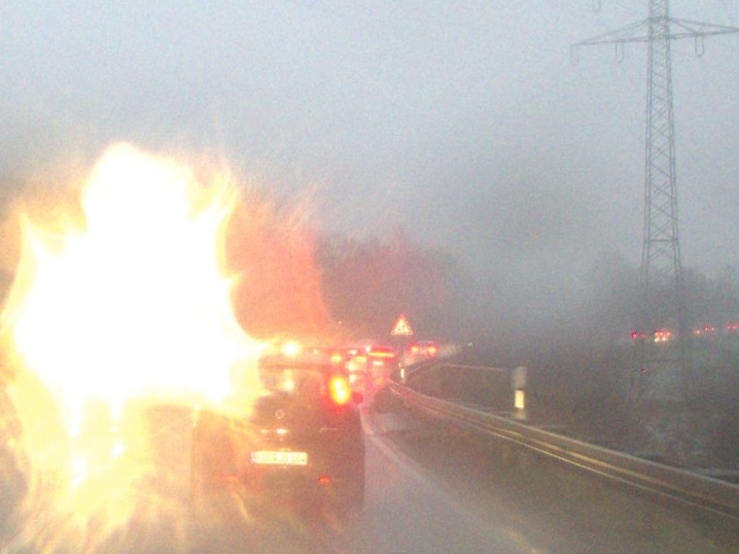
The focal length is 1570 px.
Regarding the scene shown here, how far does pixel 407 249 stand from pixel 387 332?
3.16 meters

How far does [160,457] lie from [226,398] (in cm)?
76

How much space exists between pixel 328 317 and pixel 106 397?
12.8 m

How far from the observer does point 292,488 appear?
13.6m

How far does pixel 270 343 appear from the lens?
13.7 m

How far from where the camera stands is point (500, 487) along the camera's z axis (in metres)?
17.3

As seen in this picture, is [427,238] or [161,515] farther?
[427,238]

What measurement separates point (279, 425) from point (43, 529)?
2315mm

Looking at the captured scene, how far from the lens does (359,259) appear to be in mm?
60870

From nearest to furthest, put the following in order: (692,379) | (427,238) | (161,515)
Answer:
(161,515) → (692,379) → (427,238)

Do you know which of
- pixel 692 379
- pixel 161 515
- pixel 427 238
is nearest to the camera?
pixel 161 515

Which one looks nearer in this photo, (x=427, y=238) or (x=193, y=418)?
(x=193, y=418)

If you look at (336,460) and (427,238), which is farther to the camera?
(427,238)

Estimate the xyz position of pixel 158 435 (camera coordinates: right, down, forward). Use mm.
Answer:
(-1829, 1315, 13513)

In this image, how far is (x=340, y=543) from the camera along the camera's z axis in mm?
13419

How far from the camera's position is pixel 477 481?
17.4m

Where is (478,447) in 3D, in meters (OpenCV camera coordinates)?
(1.21, 1.81, 17.52)

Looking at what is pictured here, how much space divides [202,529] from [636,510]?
12.9ft

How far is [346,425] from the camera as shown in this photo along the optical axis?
13729 millimetres

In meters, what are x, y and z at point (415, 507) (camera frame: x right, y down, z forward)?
(0.40, 1.93, 13.75)

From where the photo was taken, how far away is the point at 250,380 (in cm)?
1352

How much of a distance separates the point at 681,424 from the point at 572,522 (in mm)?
11021

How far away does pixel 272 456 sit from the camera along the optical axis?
44.6 ft
